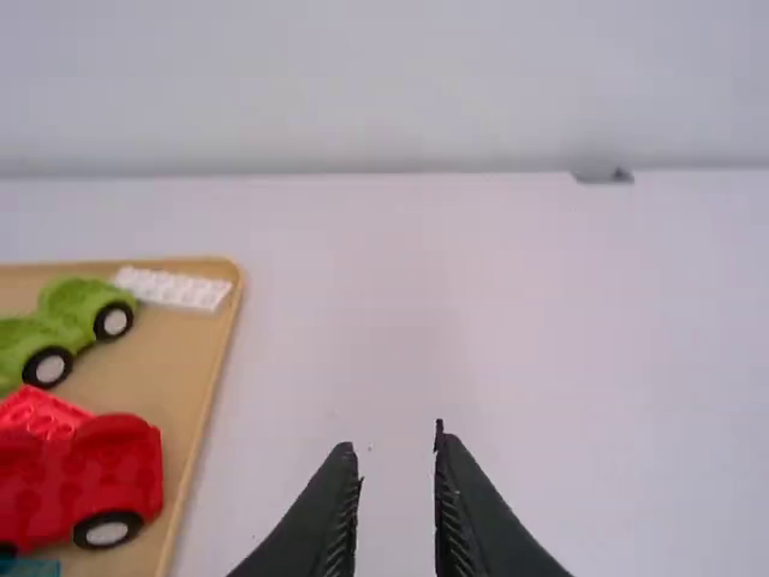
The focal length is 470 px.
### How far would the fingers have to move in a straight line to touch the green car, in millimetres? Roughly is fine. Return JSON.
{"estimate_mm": 304}

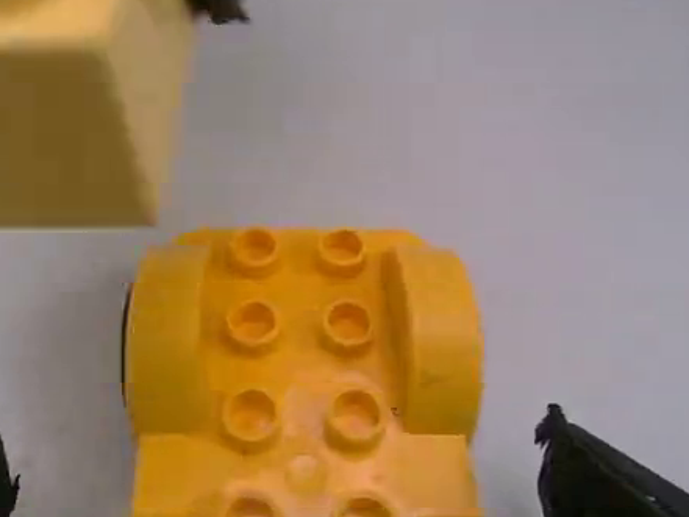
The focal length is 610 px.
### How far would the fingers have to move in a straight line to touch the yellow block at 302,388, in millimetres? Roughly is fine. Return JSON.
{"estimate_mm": 12}

